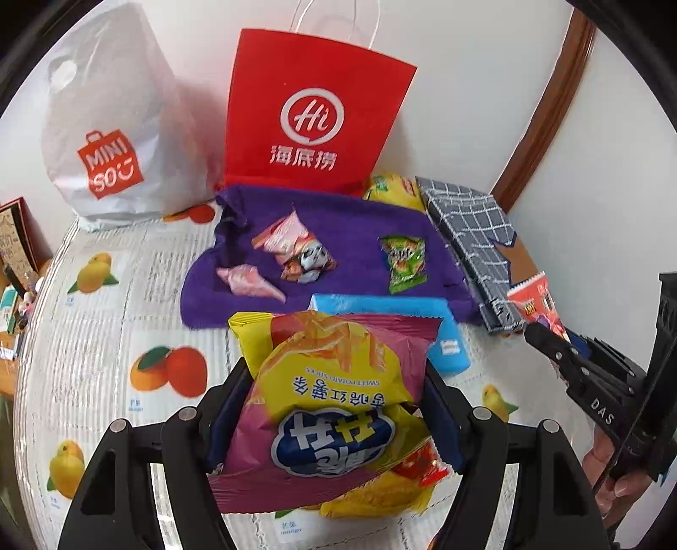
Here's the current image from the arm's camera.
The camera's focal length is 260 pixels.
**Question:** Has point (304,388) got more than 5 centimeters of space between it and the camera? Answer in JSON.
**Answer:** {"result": true}

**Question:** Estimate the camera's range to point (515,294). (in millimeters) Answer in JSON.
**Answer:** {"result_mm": 174}

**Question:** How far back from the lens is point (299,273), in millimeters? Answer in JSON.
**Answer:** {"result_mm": 286}

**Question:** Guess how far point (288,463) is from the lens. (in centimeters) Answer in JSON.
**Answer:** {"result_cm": 7.0}

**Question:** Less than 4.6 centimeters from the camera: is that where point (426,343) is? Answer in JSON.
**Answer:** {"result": false}

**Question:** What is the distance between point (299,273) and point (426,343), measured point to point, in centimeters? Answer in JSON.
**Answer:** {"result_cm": 20.4}

